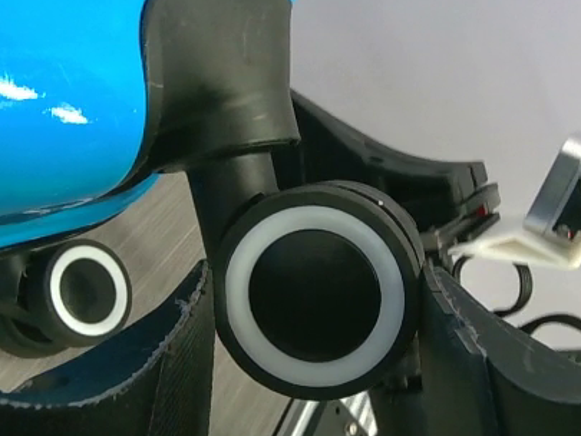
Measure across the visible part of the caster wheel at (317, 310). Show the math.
Physical size ≈ 5.2 cm
Edge pixels: (317, 184), (317, 399)
Size in the image = 399 - 184 = 215 px
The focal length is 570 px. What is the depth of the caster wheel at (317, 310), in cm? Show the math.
Distance = focal length * physical size / size in the image = 570 * 5.2 / 215 = 13.8 cm
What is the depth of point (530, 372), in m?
0.08
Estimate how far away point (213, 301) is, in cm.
12.4
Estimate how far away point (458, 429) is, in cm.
9.6
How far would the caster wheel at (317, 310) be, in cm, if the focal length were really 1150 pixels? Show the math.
Distance = focal length * physical size / size in the image = 1150 * 5.2 / 215 = 27.8 cm
